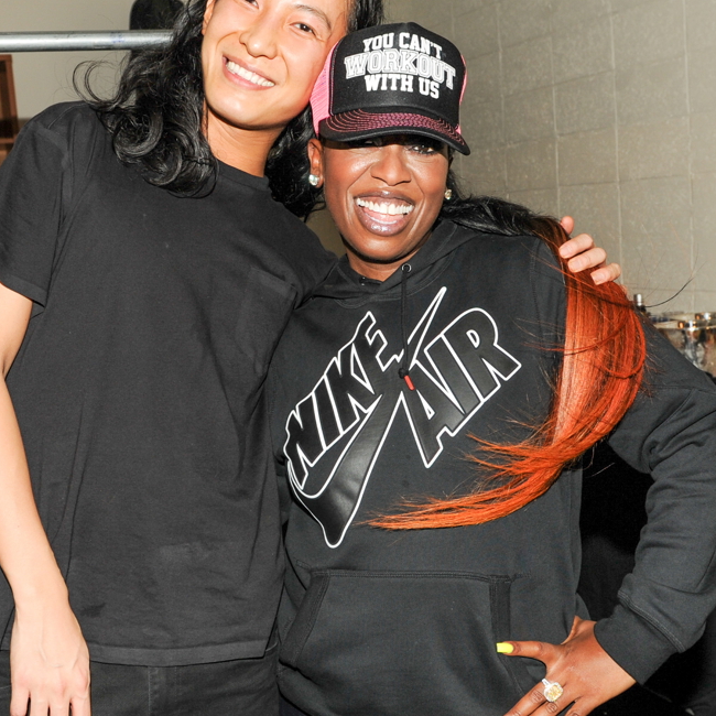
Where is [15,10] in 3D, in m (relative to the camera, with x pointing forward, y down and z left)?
(5.09, -1.98, 1.95)

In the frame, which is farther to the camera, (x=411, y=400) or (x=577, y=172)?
(x=577, y=172)

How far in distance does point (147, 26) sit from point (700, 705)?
3.63 m

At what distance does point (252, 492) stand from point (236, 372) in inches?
6.3

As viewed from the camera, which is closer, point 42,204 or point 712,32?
point 42,204

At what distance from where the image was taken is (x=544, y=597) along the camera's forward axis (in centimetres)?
118

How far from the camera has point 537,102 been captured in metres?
4.19

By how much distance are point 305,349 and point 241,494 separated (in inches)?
10.0

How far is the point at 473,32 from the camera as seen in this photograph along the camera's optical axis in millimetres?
4642

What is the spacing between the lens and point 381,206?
1314 millimetres

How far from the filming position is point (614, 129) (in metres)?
3.73

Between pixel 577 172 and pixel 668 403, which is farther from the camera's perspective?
pixel 577 172

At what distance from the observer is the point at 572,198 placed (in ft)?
13.2

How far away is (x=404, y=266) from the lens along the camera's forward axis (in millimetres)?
1312

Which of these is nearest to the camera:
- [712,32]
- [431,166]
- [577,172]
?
[431,166]

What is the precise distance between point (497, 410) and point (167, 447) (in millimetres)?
427

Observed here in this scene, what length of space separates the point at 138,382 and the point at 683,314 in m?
2.64

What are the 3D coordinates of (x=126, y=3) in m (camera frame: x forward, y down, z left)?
(5.37, -2.13, 1.39)

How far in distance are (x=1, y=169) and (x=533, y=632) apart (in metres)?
0.89

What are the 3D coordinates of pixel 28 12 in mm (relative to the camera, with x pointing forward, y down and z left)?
(5124, -1984, 1896)

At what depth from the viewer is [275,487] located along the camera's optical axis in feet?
4.13

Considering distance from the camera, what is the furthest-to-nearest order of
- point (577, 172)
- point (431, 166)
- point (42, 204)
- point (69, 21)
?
point (69, 21) → point (577, 172) → point (431, 166) → point (42, 204)

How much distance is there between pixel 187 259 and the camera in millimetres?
1177
